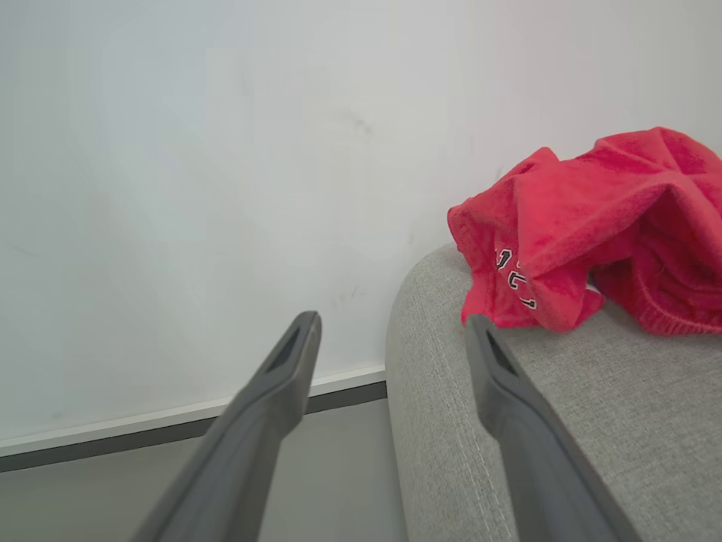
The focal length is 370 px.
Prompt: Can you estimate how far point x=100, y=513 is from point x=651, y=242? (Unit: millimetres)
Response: 731

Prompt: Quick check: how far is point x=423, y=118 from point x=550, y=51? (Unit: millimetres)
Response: 153

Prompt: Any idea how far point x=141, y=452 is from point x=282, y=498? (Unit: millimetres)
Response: 276

